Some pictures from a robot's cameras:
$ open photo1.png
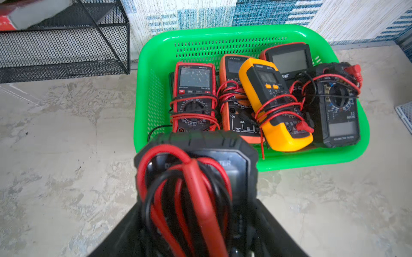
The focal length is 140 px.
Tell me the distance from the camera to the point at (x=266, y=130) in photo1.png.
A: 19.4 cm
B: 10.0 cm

A

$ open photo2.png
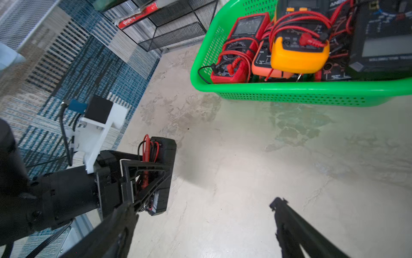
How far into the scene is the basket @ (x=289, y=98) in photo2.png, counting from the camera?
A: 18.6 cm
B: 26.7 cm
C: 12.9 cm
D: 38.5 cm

B

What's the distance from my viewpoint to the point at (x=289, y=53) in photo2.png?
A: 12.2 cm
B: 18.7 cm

B

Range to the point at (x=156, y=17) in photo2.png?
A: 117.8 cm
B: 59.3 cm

B

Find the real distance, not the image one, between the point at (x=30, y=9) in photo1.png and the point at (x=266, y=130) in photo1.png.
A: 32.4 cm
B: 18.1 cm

A

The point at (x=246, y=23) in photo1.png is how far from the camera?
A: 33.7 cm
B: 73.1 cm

A

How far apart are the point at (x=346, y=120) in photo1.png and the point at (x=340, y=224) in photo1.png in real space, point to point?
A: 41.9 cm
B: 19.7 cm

B

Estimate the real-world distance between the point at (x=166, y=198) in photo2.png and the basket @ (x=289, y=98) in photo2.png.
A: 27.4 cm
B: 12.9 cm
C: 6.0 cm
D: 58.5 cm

A

